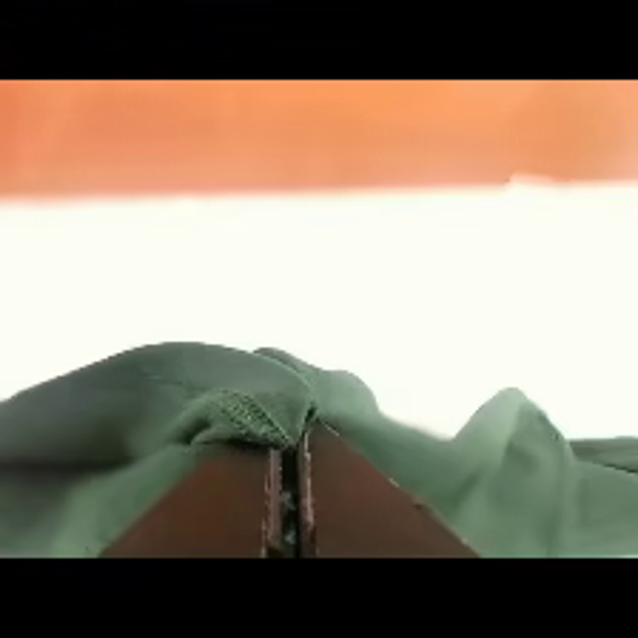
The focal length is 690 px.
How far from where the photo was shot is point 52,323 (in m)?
0.548

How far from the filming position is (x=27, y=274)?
1.800 ft

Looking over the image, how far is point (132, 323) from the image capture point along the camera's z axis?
584mm

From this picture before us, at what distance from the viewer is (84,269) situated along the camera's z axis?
57.6 cm

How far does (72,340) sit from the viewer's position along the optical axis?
21.72 inches

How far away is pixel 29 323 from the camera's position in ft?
1.765

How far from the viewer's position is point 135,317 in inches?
23.11

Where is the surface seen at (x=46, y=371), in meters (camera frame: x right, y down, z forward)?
(-0.194, 0.033, 0.532)

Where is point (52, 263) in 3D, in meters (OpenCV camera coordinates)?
(-0.201, -0.055, 0.563)

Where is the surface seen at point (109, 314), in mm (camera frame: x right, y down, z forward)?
(-158, -13, 575)

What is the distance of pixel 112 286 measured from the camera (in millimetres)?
585

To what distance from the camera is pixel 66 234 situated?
1.895 ft
